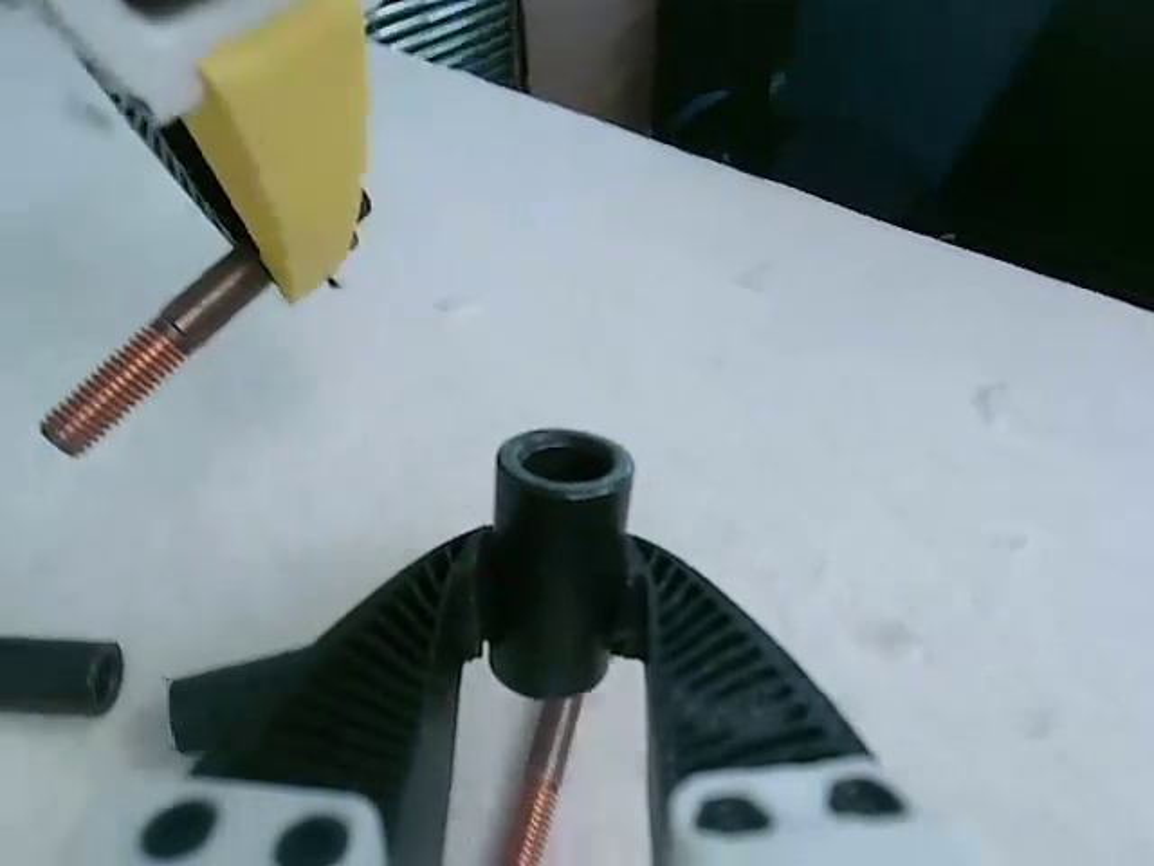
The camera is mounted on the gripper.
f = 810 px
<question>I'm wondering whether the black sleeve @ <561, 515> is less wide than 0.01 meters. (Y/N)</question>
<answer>N.</answer>
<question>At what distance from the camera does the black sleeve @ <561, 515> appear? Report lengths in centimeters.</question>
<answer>11.9 centimeters.</answer>
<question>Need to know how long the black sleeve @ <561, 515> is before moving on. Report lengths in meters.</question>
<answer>0.044 meters.</answer>
